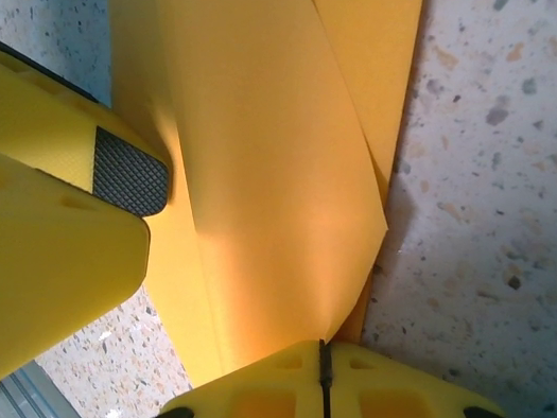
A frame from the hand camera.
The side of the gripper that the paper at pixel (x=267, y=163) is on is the left.
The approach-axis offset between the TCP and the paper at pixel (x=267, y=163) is 0.5 in.
